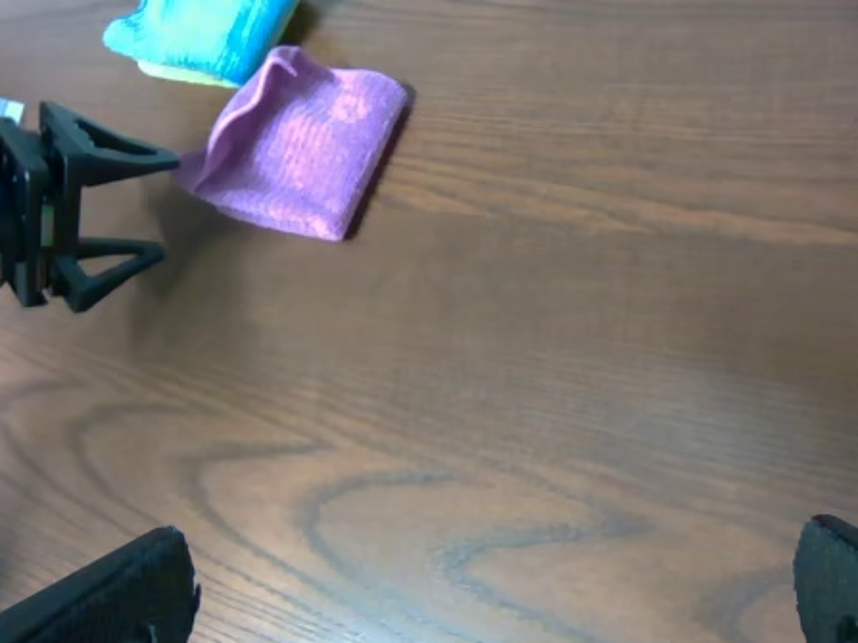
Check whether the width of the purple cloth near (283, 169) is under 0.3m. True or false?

True.

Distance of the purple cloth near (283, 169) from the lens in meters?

0.461m.

